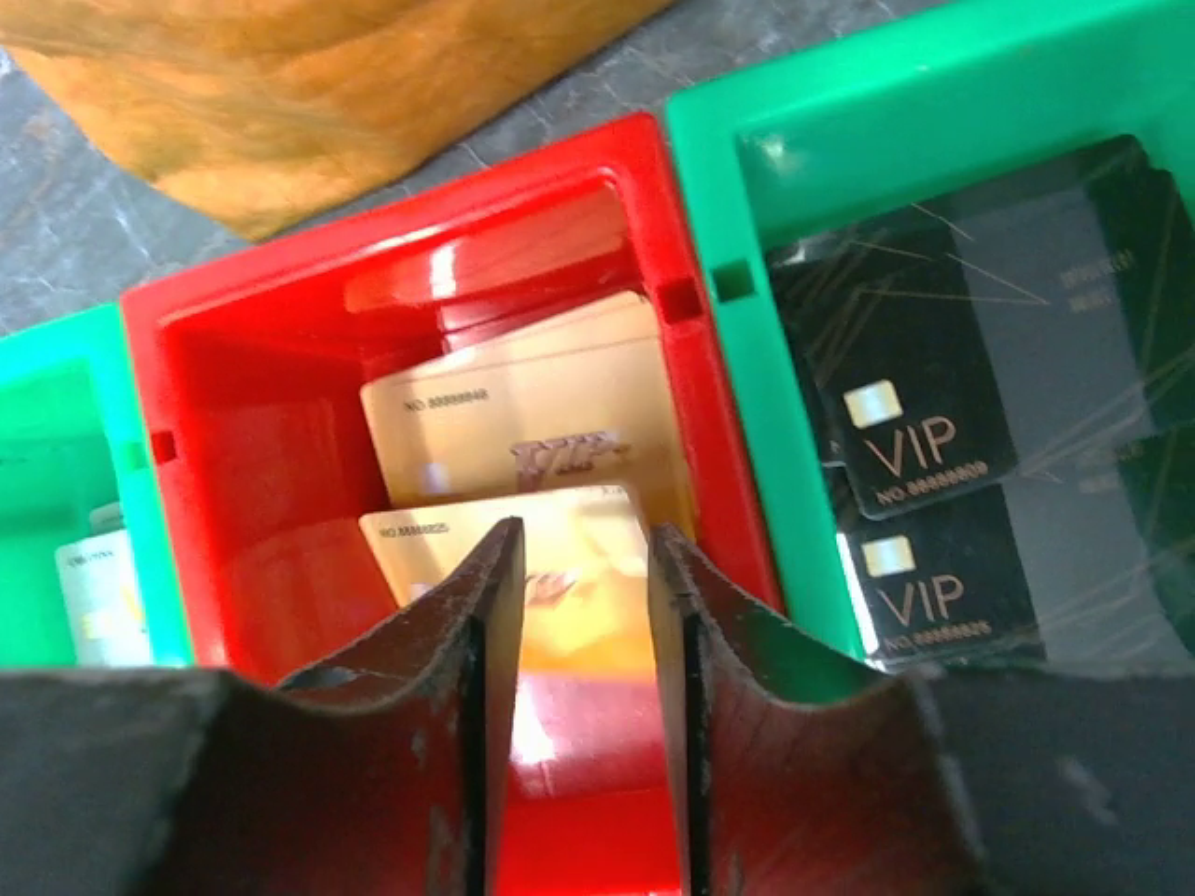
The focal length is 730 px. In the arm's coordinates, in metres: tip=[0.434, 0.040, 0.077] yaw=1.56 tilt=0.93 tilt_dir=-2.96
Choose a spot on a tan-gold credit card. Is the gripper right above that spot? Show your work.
Tan-gold credit card: pixel (587, 630)
Where the gripper would land: (614, 525)
Error right in the image ≈ -0.010 m
Error up in the image ≈ -0.027 m
Image right, in the arm's axes = (cos(yaw), sin(yaw)) = (cos(1.56), sin(1.56)) = (0.011, 1.000)
Image up, in the arm's axes = (-sin(yaw), cos(yaw)) = (-1.000, 0.011)
Move = error right × image right + error up × image up = -0.010 × (0.011, 1.000) + (-0.027) × (-1.000, 0.011) = (0.027, -0.010) m
Goal = tip + move = (0.434, 0.040) + (0.027, -0.010) = (0.461, 0.030) m
Distance to move = √(0.027² + (-0.010)²) = 0.029 m
Lined up (within 0.02 m)? 0.029 ≥ 0.02, so no
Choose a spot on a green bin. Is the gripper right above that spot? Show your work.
Green bin: pixel (919, 107)
Where the gripper would land: (614, 525)
Error right in the image ≈ 0.063 m
Error up in the image ≈ 0.078 m
Image right, in the arm's axes = (cos(yaw), sin(yaw)) = (cos(1.56), sin(1.56)) = (0.011, 1.000)
Image up, in the arm's axes = (-sin(yaw), cos(yaw)) = (-1.000, 0.011)
Move = error right × image right + error up × image up = 0.063 × (0.011, 1.000) + 0.078 × (-1.000, 0.011) = (-0.077, 0.064) m
Goal = tip + move = (0.434, 0.040) + (-0.077, 0.064) = (0.357, 0.104) m
Distance to move = √((-0.077)² + 0.064²) = 0.100 m
Lined up (within 0.02 m)? 0.100 ≥ 0.02, so no
